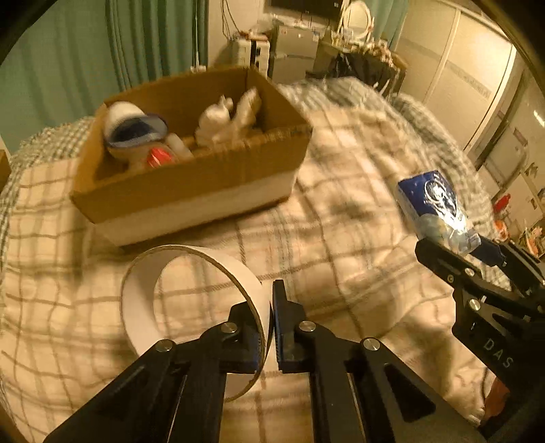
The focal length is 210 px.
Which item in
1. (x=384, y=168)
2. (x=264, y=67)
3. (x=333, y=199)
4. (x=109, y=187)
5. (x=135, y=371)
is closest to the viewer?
(x=135, y=371)

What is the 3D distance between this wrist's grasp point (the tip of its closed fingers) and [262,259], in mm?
87

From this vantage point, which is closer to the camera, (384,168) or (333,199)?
(333,199)

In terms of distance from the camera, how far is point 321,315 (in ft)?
0.599

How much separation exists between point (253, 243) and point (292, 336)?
0.482 feet

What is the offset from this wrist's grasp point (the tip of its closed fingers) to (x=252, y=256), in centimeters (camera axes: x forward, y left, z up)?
(8.5, 1.2, 1.1)

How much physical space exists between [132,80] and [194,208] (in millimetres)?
2250

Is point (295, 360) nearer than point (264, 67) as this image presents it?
Yes

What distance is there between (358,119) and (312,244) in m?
0.245

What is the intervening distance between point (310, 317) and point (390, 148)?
0.966 feet

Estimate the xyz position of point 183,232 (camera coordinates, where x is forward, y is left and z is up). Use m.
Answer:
(0.217, 0.088, 0.001)

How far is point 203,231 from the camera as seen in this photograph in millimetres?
220

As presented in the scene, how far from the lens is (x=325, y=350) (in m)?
0.066

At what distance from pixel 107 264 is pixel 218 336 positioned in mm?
190

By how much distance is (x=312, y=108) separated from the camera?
1.037ft

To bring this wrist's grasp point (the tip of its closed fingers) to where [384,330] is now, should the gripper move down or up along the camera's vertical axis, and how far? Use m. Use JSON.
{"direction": "down", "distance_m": 0.053}

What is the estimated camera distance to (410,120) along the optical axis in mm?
402

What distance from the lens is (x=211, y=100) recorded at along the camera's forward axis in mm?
260

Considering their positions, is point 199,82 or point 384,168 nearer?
point 199,82

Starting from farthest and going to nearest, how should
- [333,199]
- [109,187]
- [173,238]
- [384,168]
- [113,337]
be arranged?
[384,168] > [333,199] > [173,238] > [113,337] > [109,187]

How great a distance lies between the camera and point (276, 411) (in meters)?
0.115

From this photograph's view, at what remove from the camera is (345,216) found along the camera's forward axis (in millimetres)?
236

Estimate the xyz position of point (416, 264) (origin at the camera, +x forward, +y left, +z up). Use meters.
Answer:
(0.182, -0.164, -0.034)

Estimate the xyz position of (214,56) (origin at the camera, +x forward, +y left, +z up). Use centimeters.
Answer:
(145.2, 48.8, 171.1)

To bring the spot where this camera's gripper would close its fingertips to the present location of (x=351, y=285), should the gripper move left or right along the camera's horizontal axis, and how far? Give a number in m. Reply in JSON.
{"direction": "right", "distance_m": 0.087}

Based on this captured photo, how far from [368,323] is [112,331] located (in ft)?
0.806

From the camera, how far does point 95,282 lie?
17.3 centimetres
